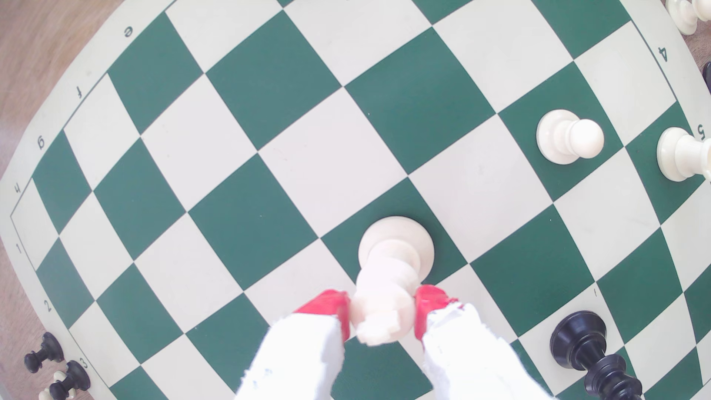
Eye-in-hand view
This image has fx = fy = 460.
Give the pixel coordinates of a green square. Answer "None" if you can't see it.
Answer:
(443, 238)
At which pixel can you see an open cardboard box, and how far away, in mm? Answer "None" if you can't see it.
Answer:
None
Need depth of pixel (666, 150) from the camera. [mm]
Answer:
approx. 139 mm
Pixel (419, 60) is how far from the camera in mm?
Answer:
approx. 148 mm
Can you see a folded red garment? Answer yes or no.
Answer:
no
